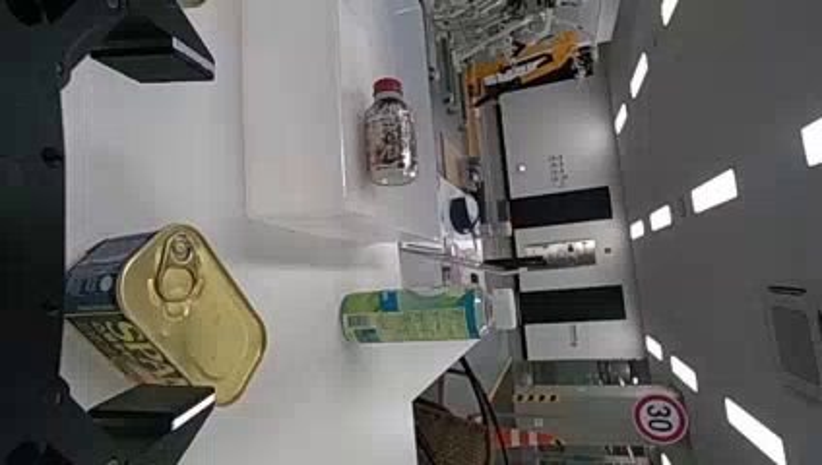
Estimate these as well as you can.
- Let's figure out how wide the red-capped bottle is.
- Approx. 2.5 inches.
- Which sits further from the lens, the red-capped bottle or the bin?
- The red-capped bottle.
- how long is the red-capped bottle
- Approx. 5.4 inches.
